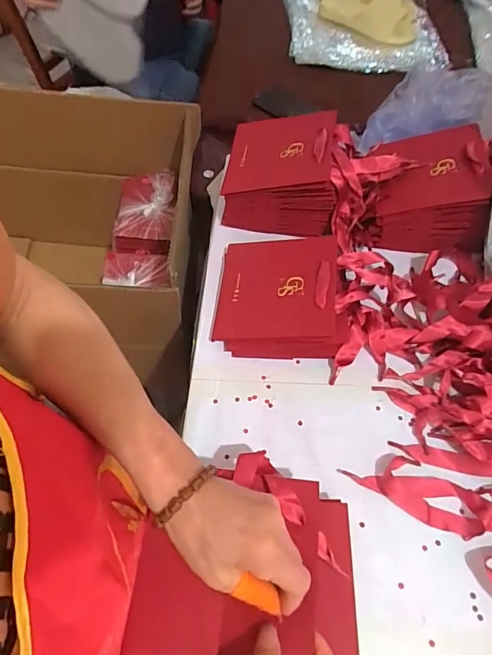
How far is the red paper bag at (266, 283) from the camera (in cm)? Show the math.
Opposite edges: (218, 289), (335, 289)
Actual size ≈ 13.8 cm
Apparent size = 335 − 218 = 117 px
Focal length ≈ 430 px
Depth = focal length × actual size / apparent size = 430 × 13.8 / 117 = 50.7 cm
